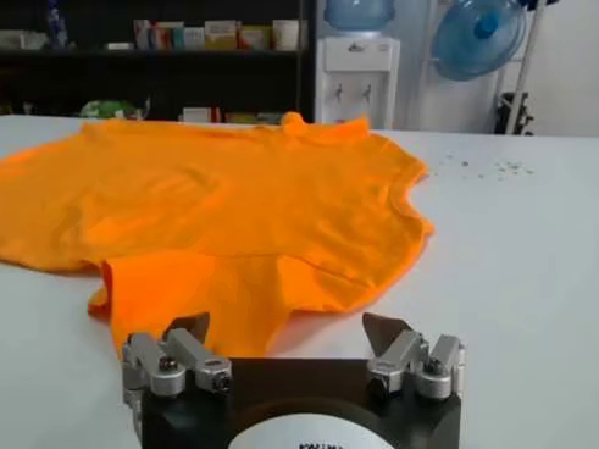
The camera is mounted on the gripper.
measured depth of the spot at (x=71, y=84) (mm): 2023
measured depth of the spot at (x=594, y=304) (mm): 277
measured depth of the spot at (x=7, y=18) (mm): 1950
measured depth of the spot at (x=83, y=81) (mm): 2005
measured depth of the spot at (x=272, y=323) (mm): 239
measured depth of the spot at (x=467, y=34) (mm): 1344
